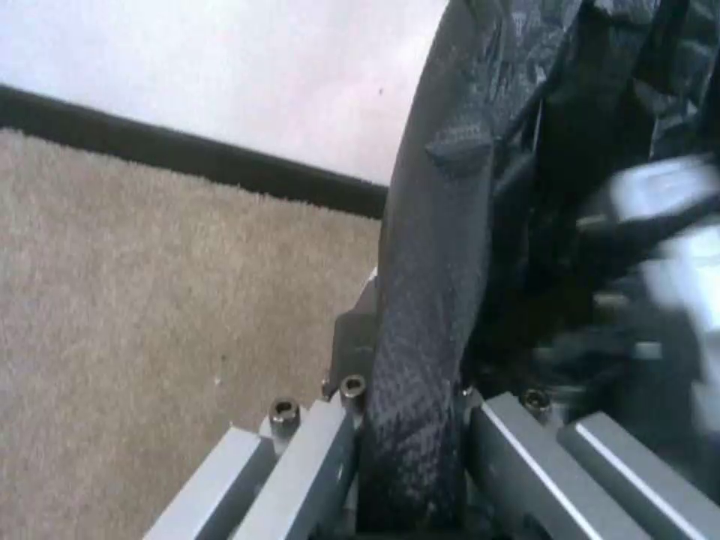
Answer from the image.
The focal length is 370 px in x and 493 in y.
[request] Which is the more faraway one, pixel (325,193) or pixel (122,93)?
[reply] Pixel (325,193).
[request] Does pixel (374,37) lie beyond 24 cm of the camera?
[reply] Yes.
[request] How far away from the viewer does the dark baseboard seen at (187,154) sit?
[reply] 50.0 cm.
